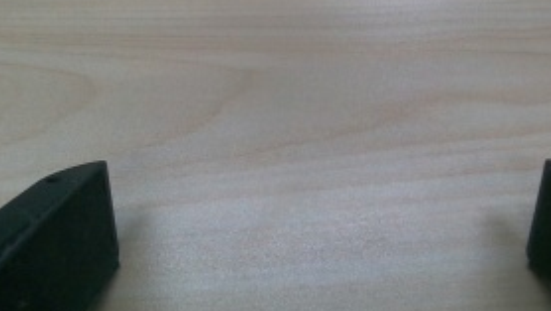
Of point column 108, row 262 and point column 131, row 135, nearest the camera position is point column 108, row 262.
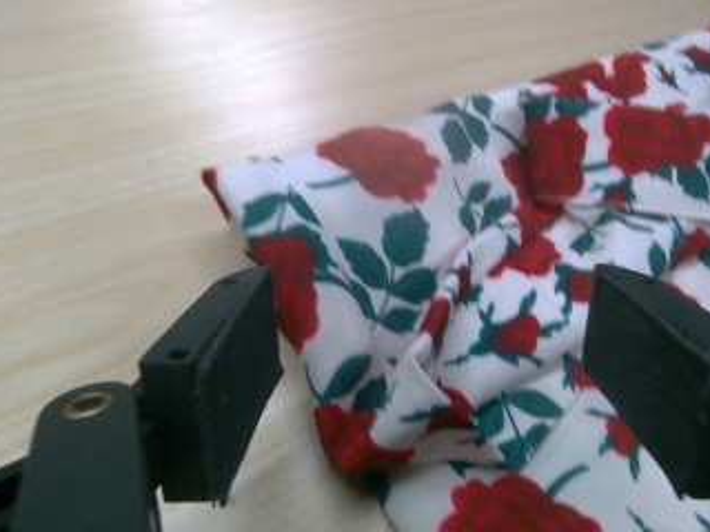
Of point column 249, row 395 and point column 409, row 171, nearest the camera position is point column 249, row 395.
